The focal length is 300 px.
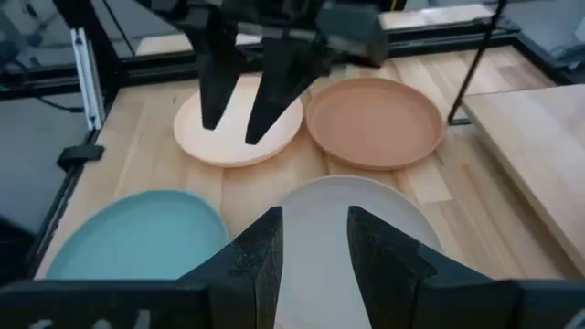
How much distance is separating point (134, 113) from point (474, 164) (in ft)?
1.615

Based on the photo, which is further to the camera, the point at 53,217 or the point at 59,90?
the point at 59,90

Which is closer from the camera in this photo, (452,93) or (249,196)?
(249,196)

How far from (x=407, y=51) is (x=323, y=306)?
1.500ft

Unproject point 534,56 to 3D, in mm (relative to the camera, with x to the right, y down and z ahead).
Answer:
(404, -184, 489)

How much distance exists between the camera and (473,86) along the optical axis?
468mm

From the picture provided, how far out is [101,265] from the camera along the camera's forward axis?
0.302 metres

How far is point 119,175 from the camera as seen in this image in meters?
0.386

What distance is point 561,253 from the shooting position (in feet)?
0.951

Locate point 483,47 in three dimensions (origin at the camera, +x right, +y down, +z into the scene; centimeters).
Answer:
(21.9, -13.5, 33.4)

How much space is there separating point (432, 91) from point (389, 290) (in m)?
0.464

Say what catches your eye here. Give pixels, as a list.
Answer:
- peach plate [239, 128]

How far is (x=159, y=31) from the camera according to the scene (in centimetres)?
60.5

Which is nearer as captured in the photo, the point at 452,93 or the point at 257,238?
the point at 257,238

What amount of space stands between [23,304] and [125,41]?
0.603 metres

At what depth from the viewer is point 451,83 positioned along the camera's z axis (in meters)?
0.477

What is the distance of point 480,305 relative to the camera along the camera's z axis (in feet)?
0.142

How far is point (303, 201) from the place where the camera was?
0.345 metres
